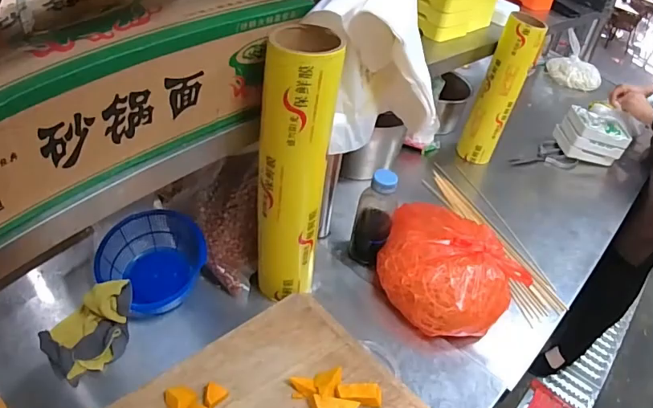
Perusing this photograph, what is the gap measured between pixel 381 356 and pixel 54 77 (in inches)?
21.86

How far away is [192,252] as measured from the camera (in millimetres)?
766

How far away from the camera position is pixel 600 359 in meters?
1.74

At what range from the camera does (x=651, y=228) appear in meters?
1.29

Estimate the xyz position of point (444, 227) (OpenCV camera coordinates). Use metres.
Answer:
(0.192, 0.038, 0.790)

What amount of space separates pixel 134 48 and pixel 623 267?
5.116 ft

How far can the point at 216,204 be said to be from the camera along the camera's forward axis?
0.75 meters

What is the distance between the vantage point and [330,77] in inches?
20.52

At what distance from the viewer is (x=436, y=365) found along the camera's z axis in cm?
70.5

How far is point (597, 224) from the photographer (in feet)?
3.46

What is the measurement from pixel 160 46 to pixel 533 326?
0.72m

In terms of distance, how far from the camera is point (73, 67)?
38.6cm

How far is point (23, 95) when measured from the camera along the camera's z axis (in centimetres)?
34.8

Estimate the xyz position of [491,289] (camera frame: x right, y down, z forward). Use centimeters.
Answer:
(25.1, 13.2, 72.2)

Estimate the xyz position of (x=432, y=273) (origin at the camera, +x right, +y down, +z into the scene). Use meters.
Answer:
(0.160, 0.106, 0.737)
